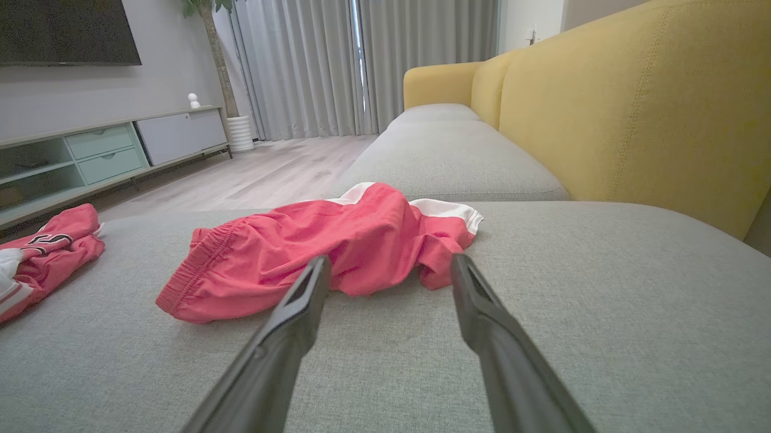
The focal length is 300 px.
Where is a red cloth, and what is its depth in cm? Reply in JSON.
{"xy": [381, 235], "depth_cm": 23.9}
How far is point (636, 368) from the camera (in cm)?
19.2
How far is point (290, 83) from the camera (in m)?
3.514
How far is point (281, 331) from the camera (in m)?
0.073
